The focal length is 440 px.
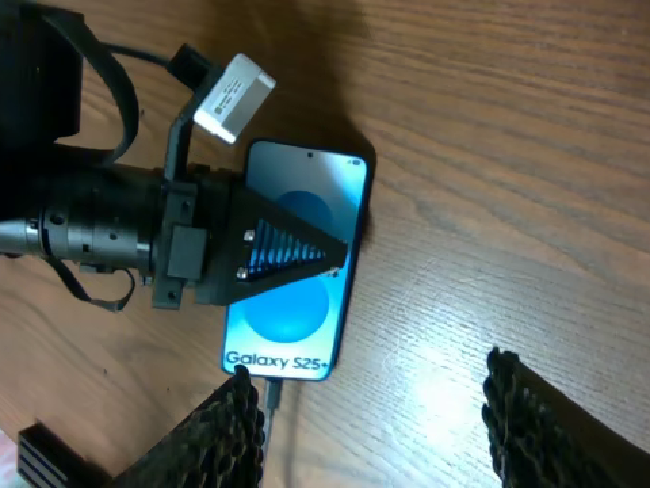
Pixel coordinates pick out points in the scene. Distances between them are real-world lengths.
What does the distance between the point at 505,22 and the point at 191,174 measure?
7.35 inches

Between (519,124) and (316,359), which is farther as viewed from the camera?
(316,359)

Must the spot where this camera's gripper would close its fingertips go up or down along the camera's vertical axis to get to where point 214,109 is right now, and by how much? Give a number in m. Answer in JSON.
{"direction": "up", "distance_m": 0.101}

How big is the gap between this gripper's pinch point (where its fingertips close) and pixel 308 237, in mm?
163

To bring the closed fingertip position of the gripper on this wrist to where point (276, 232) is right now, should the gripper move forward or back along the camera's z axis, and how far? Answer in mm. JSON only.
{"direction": "forward", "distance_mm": 151}

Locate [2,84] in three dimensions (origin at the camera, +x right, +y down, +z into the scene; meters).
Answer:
(-0.138, -0.068, 0.198)

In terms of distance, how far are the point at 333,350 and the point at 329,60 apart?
0.625ft

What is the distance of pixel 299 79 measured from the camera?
294 mm

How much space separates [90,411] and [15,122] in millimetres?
391

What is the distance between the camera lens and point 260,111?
31.5 cm

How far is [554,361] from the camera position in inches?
9.13

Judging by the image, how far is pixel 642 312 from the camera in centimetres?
20.6

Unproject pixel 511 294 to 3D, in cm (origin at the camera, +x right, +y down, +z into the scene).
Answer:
(10.5, 2.9, 24.0)

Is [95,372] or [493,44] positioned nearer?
[493,44]

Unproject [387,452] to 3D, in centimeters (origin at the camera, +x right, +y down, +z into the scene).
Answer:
(4.4, 14.2, 29.7)

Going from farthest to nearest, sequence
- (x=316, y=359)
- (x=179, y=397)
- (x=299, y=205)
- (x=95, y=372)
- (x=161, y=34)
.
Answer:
(x=95, y=372) > (x=179, y=397) > (x=161, y=34) > (x=316, y=359) > (x=299, y=205)

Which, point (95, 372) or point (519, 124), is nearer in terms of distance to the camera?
point (519, 124)

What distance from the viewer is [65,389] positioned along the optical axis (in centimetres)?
51.5

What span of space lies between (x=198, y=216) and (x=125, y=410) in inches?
13.00

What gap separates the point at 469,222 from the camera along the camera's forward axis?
247 millimetres

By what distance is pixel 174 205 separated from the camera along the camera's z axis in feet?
0.685

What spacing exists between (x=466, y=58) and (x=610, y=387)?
19.1 cm

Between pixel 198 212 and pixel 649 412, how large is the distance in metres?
0.248

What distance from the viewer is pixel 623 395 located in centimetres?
21.6

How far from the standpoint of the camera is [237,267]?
239mm

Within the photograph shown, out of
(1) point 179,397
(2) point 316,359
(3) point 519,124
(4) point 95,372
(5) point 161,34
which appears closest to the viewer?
(3) point 519,124

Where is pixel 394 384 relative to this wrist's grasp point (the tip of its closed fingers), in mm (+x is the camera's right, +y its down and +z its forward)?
(40, 58, 193)
